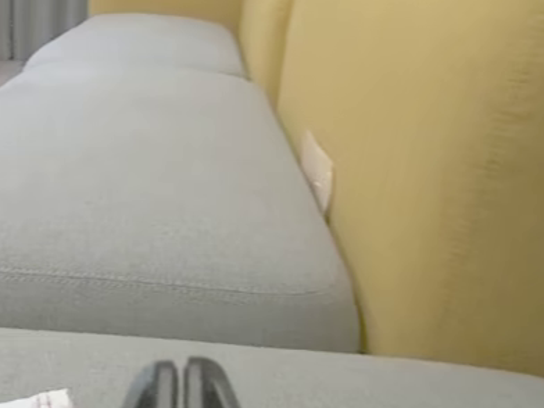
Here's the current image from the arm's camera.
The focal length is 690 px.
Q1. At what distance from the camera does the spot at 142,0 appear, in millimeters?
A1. 2850mm, roughly.

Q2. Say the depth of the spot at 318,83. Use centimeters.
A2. Approximately 116.1cm.

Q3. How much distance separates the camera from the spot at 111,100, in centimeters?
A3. Estimated at 116.6cm.

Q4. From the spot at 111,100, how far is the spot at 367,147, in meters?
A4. About 0.521m apart.

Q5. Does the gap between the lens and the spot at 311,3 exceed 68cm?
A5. yes

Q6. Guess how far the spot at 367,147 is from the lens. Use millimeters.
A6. About 822mm.

